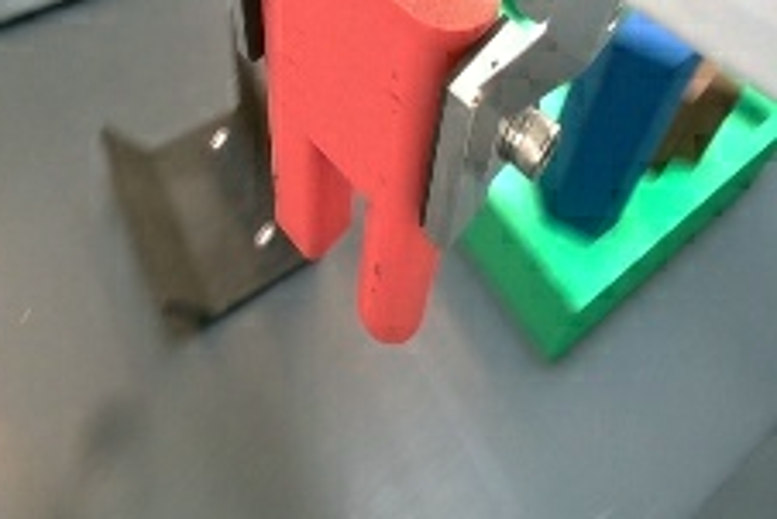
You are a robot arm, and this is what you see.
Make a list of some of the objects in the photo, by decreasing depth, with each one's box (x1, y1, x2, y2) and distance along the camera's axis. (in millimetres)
1. green plastic tray: [461, 86, 777, 361], 294 mm
2. blue plastic block: [540, 14, 701, 237], 257 mm

